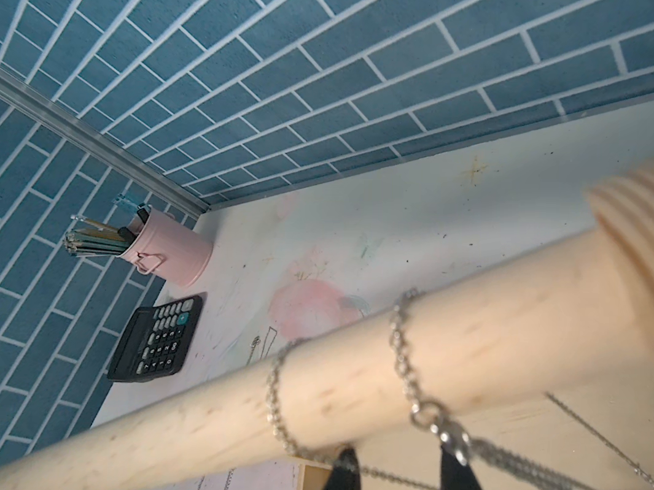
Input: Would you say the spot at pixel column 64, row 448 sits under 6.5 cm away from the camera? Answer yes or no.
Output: No.
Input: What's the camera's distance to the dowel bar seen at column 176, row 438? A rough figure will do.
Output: 10 cm.
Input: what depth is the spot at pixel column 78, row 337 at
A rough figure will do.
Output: 83 cm.
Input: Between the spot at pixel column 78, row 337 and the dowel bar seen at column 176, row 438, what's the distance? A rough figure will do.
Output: 84 cm.
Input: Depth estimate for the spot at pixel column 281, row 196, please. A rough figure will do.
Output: 69 cm.
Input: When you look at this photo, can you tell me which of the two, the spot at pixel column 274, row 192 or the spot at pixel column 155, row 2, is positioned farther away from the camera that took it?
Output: The spot at pixel column 274, row 192.
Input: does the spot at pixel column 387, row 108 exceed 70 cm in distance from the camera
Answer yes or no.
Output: No.
